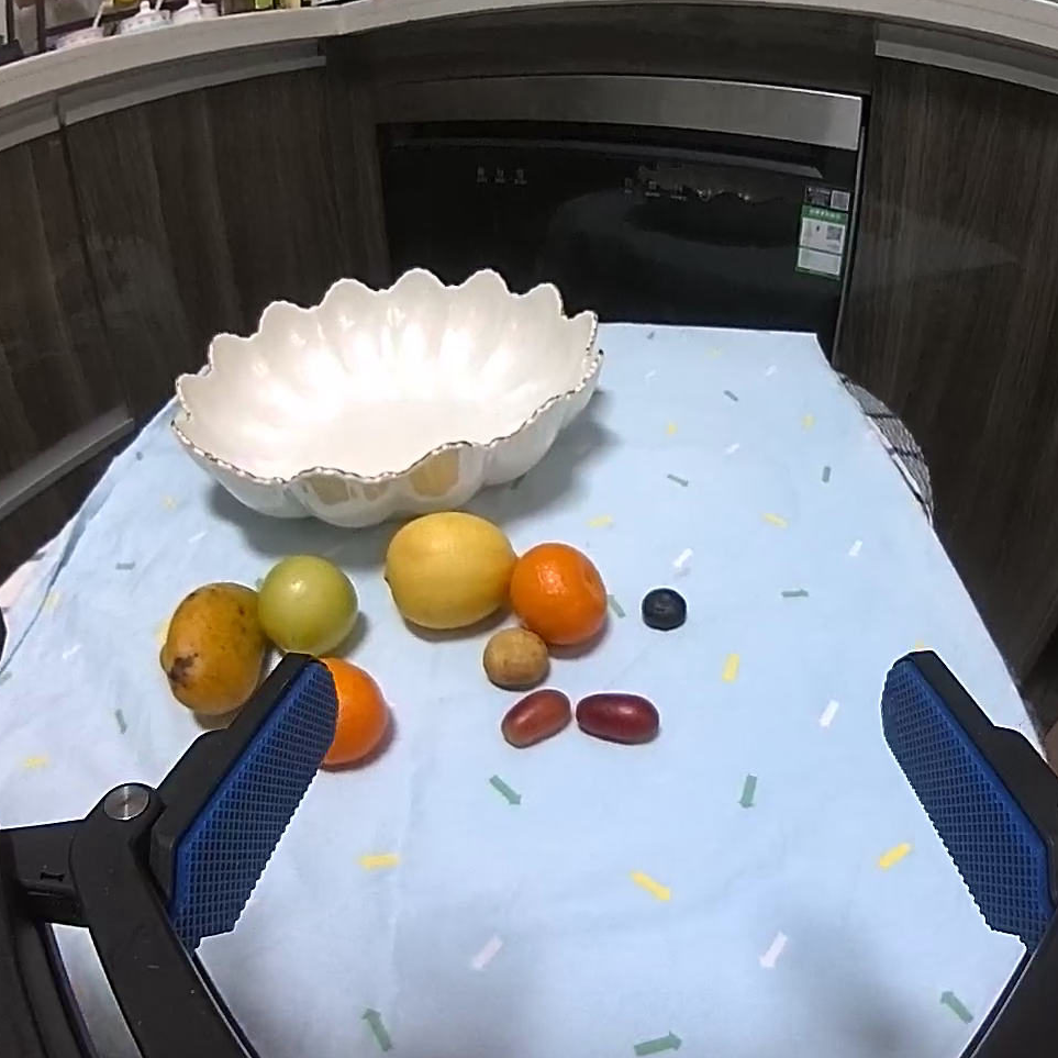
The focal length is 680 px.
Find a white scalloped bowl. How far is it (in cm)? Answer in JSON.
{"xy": [369, 405], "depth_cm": 47.4}
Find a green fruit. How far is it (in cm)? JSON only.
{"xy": [309, 604], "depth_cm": 27.1}
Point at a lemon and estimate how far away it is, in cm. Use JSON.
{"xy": [448, 565], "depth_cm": 28.6}
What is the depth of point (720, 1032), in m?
0.15
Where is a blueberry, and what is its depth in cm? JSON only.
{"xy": [663, 609], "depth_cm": 30.6}
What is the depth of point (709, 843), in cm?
21.6
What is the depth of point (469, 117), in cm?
67.7
